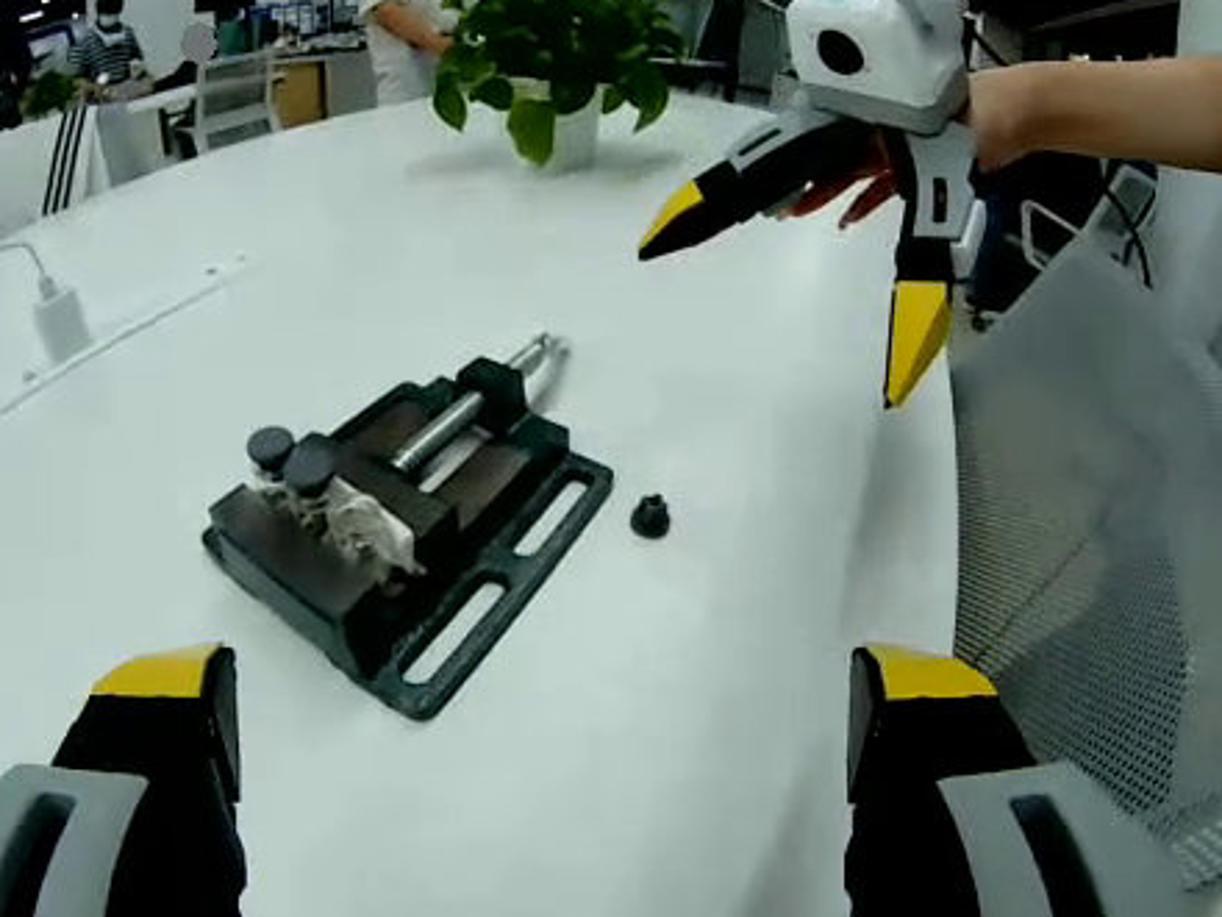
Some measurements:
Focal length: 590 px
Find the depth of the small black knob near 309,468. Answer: 19 centimeters
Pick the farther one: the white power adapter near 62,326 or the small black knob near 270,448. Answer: the white power adapter
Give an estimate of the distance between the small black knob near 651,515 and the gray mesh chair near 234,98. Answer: 344 centimeters
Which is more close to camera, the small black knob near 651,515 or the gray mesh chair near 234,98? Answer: the small black knob
